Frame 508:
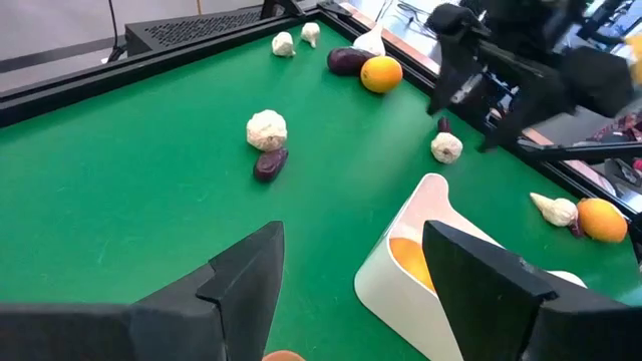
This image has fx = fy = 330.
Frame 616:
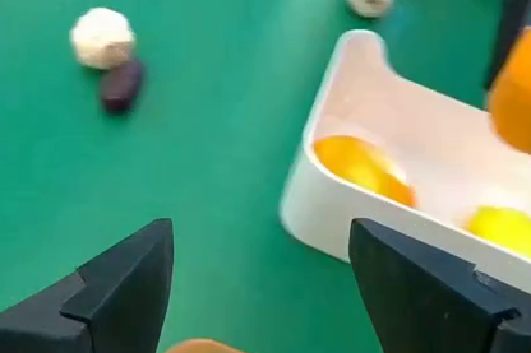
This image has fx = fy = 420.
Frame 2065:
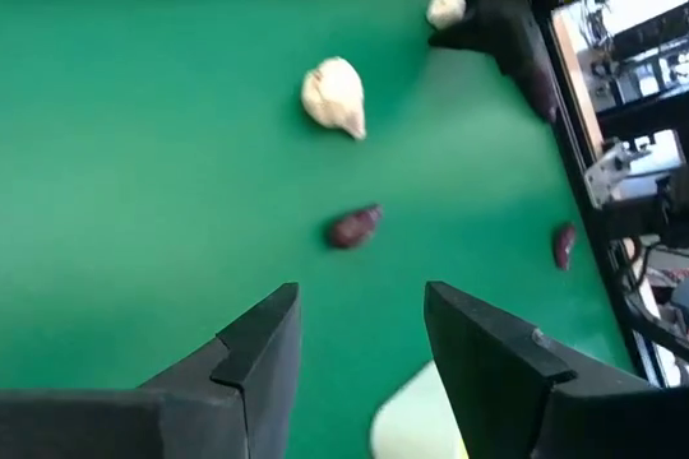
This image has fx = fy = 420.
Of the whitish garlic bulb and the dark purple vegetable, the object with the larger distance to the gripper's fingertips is the whitish garlic bulb.
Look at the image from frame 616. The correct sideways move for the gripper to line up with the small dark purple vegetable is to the left.
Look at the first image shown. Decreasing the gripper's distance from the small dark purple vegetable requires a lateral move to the left.
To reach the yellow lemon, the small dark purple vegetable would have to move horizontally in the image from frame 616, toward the right.
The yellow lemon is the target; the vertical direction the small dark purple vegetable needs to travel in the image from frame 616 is down.
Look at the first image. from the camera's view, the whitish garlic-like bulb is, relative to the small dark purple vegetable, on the right.
